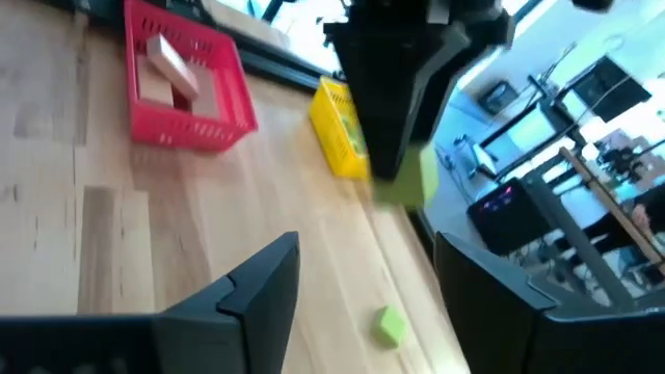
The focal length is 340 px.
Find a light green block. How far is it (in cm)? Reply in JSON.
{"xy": [389, 327], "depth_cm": 34.4}
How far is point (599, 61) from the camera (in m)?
2.997
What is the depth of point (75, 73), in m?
0.308
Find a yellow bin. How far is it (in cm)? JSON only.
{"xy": [334, 115], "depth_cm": 46.7}
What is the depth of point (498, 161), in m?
3.790
